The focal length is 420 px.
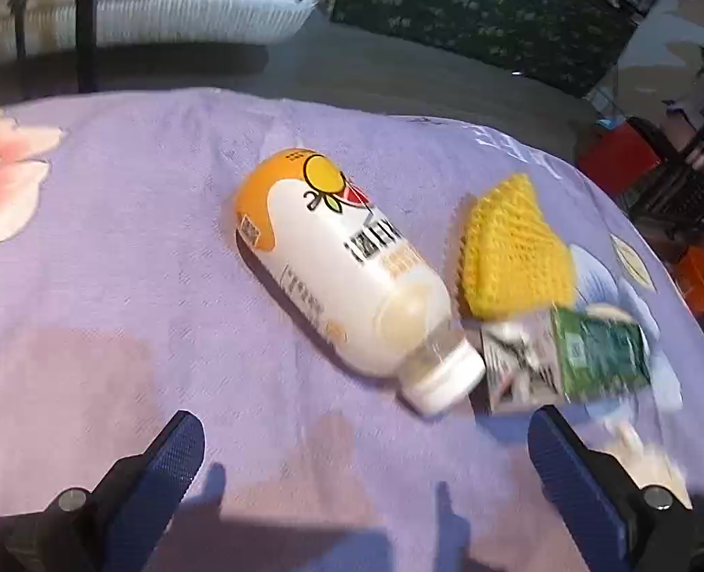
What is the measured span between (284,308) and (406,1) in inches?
84.03

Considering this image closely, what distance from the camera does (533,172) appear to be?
324 mm

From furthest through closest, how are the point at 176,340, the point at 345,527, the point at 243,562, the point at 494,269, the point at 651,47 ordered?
1. the point at 651,47
2. the point at 494,269
3. the point at 176,340
4. the point at 345,527
5. the point at 243,562

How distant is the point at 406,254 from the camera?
0.188 meters

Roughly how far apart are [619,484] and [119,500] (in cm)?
10.2

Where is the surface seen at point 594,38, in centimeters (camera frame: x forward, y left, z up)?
(200.4, -152.3, 159.3)

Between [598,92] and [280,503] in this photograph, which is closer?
[280,503]

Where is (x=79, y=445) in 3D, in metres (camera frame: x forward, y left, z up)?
(0.134, 0.111, -0.063)

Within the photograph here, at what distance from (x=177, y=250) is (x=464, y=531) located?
19.2cm

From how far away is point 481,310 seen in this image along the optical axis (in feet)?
0.729

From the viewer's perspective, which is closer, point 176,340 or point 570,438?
point 570,438

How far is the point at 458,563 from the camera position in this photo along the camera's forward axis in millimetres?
154

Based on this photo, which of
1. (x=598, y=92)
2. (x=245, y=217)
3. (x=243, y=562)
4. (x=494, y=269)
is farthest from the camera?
(x=598, y=92)

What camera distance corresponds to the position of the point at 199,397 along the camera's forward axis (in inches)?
6.49

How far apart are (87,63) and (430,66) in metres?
1.612

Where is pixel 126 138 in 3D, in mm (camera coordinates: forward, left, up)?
(215, 136, 89)

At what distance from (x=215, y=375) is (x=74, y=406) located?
2.56 inches

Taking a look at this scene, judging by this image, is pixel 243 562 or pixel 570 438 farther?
pixel 243 562

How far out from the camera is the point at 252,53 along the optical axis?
1393mm

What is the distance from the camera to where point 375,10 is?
178.0 centimetres

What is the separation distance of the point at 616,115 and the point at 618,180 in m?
1.247

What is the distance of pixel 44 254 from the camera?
6.59 inches

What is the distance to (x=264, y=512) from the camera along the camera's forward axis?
14.7 cm
